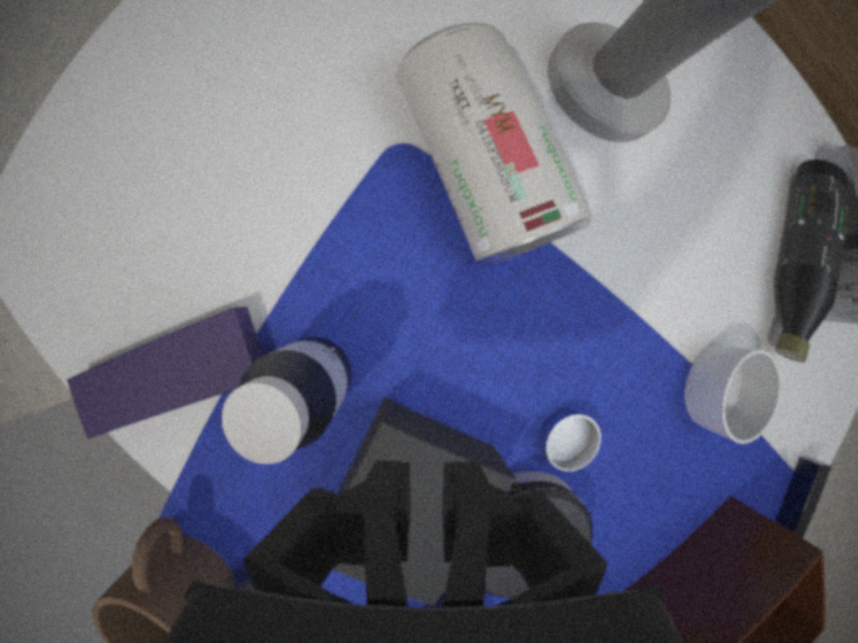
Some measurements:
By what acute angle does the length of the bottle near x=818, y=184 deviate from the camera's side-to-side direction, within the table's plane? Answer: Roughly 67 degrees.
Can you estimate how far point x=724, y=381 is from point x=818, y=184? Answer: Roughly 20 centimeters.
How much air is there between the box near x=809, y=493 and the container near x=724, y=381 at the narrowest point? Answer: Roughly 13 centimeters.
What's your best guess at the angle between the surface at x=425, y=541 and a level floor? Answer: Roughly 0 degrees.
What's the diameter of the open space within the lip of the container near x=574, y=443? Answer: Roughly 3 centimeters.
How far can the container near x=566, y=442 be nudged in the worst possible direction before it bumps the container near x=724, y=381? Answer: Roughly 8 centimeters.
